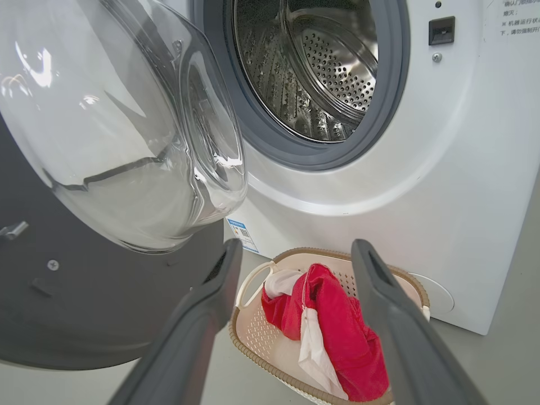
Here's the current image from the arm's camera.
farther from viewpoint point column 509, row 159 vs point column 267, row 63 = point column 267, row 63
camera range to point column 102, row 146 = 22.4 centimetres
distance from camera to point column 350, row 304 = 44.0 centimetres
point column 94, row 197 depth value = 22.4 centimetres
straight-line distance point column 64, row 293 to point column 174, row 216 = 11.6 centimetres
